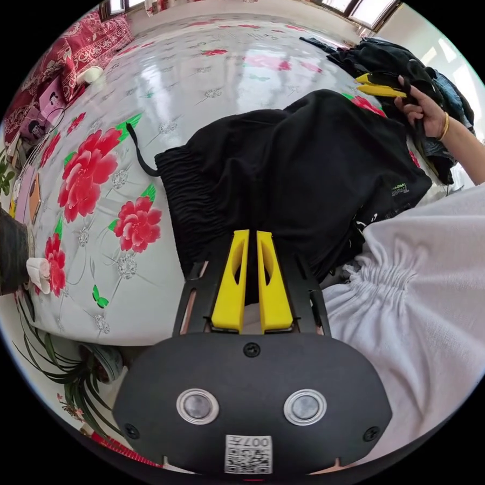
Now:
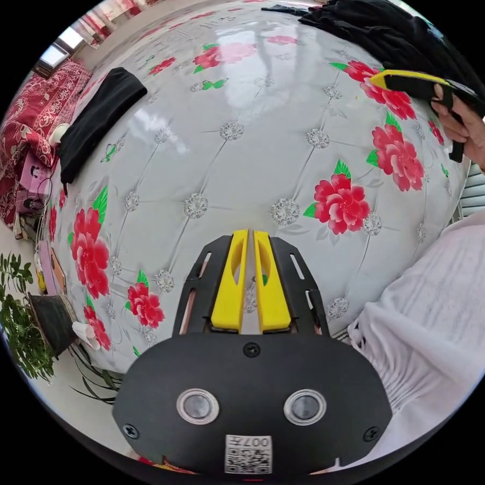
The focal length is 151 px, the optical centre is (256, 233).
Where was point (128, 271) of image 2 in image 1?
[133, 184]
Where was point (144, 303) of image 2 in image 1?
[139, 220]
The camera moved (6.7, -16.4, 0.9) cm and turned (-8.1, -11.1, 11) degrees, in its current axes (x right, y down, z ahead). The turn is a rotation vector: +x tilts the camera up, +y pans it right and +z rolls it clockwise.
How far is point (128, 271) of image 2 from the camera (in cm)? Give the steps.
Same point in image 1: (133, 184)
Lens distortion: too large to triangulate
Estimated depth ≈ 24.3 cm
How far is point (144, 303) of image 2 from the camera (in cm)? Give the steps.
Same point in image 1: (139, 220)
Lens distortion: too large to triangulate
Estimated depth ≈ 23.9 cm
